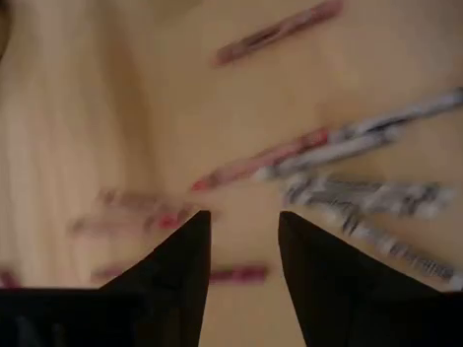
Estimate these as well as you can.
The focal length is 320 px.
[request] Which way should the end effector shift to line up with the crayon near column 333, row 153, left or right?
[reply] right
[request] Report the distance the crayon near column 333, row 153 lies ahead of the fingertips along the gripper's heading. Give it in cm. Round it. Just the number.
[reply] 8
